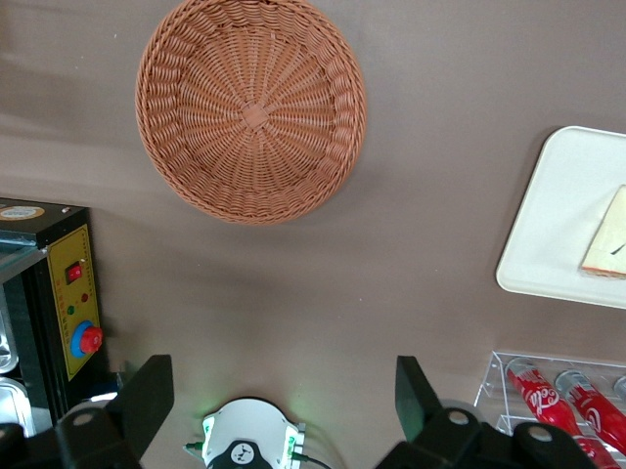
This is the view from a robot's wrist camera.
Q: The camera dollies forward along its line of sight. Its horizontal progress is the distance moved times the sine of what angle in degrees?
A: 21
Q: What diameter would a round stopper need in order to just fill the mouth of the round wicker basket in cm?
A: 27.5
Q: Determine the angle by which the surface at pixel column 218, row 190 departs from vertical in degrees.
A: 32
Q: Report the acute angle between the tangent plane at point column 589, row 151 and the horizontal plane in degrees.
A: 0
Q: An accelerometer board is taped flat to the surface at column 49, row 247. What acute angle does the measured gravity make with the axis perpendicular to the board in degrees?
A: 88
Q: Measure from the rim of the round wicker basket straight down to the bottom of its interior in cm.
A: 4.6
